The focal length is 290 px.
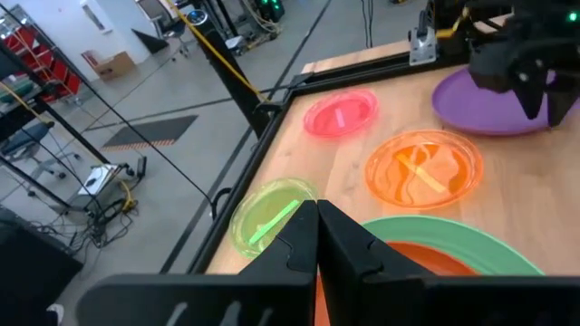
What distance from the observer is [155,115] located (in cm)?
403.6

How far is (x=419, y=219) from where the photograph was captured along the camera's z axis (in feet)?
1.06

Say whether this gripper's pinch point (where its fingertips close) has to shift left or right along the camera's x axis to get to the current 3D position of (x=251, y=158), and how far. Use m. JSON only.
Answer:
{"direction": "left", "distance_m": 0.095}

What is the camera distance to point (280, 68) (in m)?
3.54

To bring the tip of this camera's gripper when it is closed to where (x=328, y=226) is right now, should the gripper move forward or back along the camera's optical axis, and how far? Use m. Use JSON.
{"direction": "back", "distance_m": 0.025}

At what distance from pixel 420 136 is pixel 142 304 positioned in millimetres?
507

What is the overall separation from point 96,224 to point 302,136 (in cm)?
252.1

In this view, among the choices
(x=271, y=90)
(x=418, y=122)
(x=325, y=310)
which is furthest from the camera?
(x=271, y=90)

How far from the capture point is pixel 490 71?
322mm

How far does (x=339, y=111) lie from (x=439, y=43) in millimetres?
241

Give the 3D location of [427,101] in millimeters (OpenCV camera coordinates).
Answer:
(251, -120, 542)

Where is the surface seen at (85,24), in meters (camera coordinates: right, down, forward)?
(-4.041, -2.766, 5.670)

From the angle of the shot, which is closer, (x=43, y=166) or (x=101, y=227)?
(x=101, y=227)

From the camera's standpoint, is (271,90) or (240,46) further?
(240,46)

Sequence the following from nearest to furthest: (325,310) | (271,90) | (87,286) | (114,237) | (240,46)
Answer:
1. (325,310)
2. (87,286)
3. (114,237)
4. (271,90)
5. (240,46)

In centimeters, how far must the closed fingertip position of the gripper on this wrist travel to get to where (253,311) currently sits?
7.5

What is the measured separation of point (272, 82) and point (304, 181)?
117.44 inches

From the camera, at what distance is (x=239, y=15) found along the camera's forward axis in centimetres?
513.4

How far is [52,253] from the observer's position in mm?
2030

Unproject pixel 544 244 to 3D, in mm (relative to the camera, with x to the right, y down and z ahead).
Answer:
(261, 81, 301)

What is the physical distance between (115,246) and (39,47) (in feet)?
17.18

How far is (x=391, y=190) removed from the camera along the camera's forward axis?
427 mm

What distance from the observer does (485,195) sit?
36.6 centimetres

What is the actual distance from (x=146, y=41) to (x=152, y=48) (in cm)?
17.7

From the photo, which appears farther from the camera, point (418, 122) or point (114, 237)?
point (114, 237)

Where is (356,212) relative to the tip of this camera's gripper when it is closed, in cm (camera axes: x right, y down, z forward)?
(8.3, 4.8, 31.5)

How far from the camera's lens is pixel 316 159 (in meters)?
0.55
